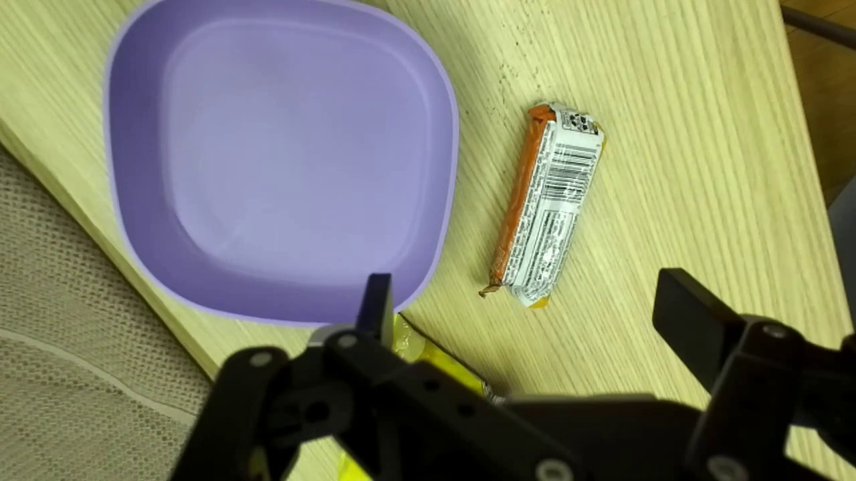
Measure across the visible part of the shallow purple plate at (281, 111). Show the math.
Actual span ~ 18.4 cm
Edges: (109, 162), (456, 162)
Apparent span = 456 - 109 = 347 px
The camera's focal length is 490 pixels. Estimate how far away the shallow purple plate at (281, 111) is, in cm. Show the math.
Depth = focal length * actual span / apparent span = 490 * 18.4 / 347 = 26.0 cm
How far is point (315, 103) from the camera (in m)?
0.278
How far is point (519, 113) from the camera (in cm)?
28.5
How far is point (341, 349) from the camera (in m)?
0.108
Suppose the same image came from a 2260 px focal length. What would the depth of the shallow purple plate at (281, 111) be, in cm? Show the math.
Depth = focal length * actual span / apparent span = 2260 * 18.4 / 347 = 119.8 cm
